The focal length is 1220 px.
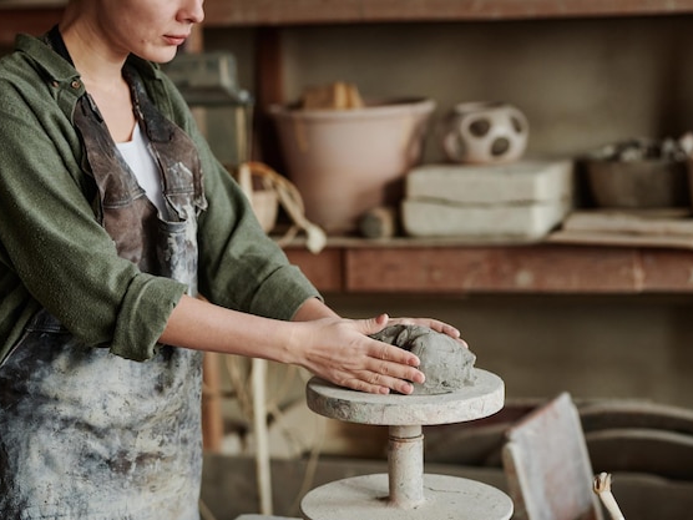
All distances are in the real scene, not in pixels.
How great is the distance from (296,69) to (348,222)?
780 mm

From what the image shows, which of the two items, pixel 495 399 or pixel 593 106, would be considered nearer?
pixel 495 399

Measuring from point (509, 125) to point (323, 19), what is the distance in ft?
2.03

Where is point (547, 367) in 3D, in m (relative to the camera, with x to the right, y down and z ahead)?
(0.66, 0.35, 4.04)

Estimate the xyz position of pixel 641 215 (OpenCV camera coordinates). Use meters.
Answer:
(0.81, -0.12, 3.36)

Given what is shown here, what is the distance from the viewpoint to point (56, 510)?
6.24 ft

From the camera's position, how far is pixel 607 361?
399cm

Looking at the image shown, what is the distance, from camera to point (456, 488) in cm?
191

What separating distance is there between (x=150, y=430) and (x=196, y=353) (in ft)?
0.51

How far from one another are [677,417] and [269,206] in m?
1.28

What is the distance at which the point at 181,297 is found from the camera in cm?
174

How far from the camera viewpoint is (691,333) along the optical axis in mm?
3913

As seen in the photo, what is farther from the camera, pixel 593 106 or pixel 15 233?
pixel 593 106

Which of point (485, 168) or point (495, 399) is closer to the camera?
point (495, 399)

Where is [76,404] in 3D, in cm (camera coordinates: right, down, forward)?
(-42, 22, 189)

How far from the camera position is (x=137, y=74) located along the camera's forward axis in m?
2.06

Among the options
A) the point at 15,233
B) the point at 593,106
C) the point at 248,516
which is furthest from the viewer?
the point at 593,106

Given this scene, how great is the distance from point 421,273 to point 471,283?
0.46 ft

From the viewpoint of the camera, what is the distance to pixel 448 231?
3347 millimetres

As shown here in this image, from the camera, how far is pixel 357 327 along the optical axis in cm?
179

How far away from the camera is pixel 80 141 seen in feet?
6.01

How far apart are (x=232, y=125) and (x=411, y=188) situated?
522mm

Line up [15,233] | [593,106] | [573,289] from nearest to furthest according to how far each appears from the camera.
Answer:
[15,233], [573,289], [593,106]
